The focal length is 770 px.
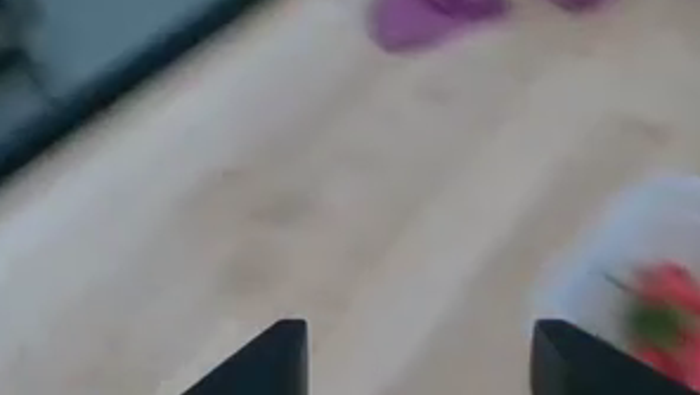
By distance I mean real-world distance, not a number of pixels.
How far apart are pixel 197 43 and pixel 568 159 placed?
0.30 m

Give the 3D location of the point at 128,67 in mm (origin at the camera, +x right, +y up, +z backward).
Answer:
(-159, 93, -556)

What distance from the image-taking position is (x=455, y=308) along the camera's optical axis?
1.239ft

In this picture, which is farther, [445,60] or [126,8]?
[126,8]

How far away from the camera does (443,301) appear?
383mm

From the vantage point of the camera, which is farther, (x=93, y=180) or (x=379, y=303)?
(x=93, y=180)

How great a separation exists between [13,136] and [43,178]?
38 mm

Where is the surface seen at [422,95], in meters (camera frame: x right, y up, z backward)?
(0.049, 0.069, -0.522)

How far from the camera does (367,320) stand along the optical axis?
0.38 meters

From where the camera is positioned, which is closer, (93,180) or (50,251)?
(50,251)

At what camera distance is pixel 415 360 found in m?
0.36

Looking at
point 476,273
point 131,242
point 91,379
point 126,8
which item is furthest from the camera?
point 126,8

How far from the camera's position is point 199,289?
15.96 inches

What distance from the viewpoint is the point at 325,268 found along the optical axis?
16.09 inches

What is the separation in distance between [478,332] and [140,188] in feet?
0.76

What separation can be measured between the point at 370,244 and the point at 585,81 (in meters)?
0.21

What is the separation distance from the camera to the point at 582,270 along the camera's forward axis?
353 mm

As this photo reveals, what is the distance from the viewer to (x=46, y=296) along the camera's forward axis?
412 mm

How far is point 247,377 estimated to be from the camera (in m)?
0.08

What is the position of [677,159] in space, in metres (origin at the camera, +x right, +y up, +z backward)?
(0.192, 0.022, -0.446)

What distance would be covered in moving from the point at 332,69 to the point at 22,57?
6.304 feet

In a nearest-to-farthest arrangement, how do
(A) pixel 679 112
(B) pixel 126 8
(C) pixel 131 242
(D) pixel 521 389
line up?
(D) pixel 521 389, (C) pixel 131 242, (A) pixel 679 112, (B) pixel 126 8

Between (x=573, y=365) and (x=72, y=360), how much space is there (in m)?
0.34
